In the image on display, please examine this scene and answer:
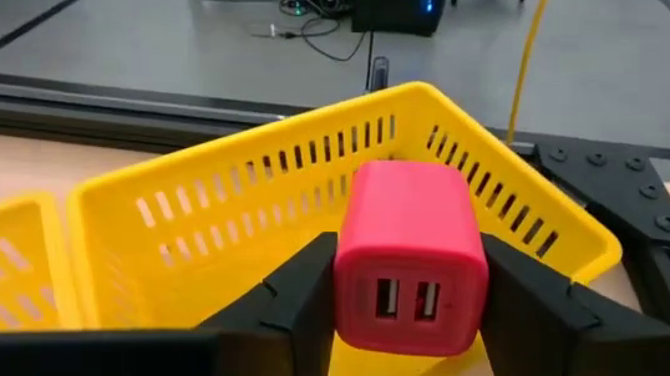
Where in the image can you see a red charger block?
(406, 258)

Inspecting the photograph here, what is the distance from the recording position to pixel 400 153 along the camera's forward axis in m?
0.206

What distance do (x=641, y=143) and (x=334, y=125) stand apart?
195.0 cm

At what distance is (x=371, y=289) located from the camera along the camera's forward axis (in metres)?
0.083

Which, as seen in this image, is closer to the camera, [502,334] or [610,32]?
[502,334]

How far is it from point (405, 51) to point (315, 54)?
0.473 metres

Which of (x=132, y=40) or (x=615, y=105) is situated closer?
(x=615, y=105)

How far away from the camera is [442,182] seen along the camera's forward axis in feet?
0.331

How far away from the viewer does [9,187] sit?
0.716ft

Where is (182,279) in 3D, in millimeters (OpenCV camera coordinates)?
(-65, 39, 178)

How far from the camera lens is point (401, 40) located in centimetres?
219.4

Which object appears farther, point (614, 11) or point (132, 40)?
point (614, 11)

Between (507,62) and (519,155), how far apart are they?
2.097 m

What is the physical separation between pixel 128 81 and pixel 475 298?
6.838ft

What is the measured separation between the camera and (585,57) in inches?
83.28

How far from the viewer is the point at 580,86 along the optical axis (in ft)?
6.286

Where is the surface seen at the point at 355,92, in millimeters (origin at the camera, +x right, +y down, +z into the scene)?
(96, -433, 1831)

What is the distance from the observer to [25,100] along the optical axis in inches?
9.71
